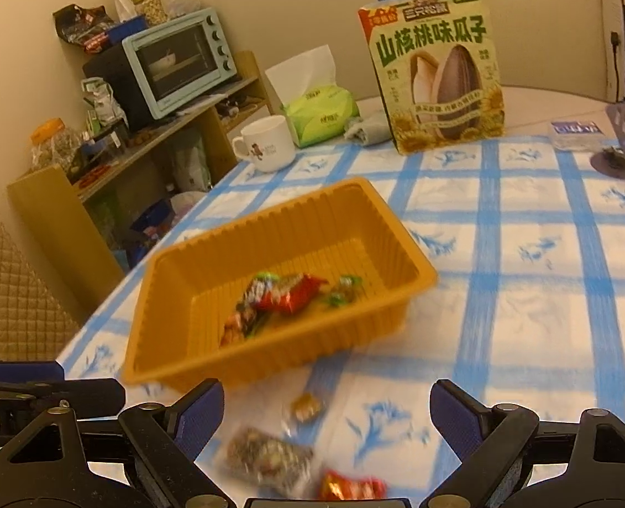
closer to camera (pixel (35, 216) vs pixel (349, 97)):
pixel (349, 97)
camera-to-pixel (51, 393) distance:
152 mm
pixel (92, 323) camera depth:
520 mm
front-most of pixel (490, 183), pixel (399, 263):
pixel (399, 263)
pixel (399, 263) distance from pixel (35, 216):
1109 mm
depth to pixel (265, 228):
471 mm
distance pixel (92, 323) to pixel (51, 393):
416 mm
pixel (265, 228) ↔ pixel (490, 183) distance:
298 mm
